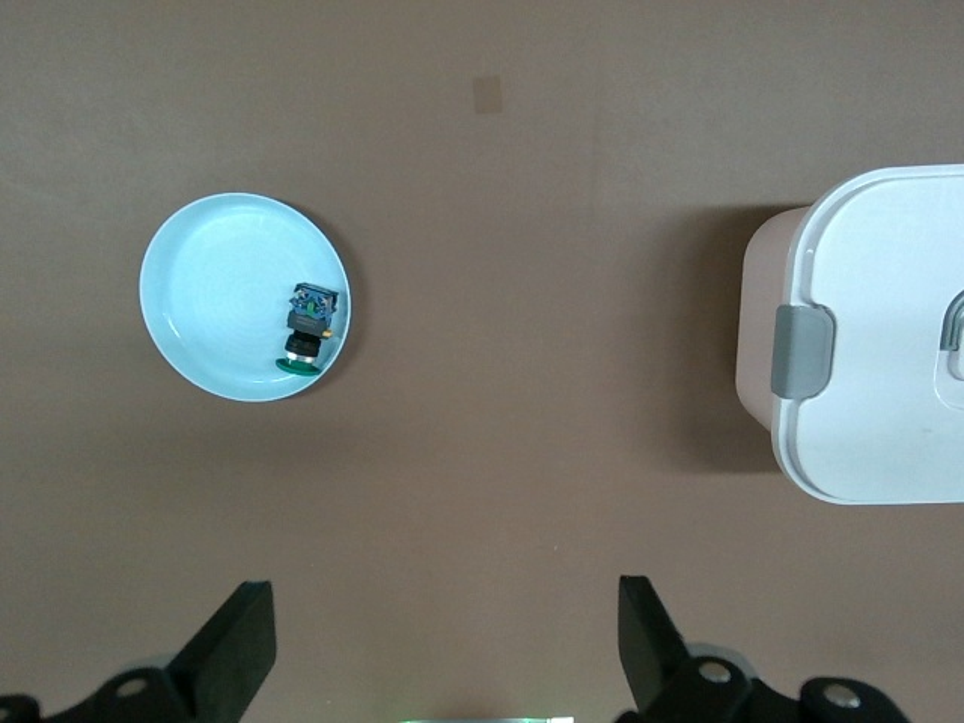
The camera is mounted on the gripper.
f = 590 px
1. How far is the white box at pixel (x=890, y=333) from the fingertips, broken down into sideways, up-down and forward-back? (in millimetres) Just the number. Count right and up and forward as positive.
(282, 65, 233)
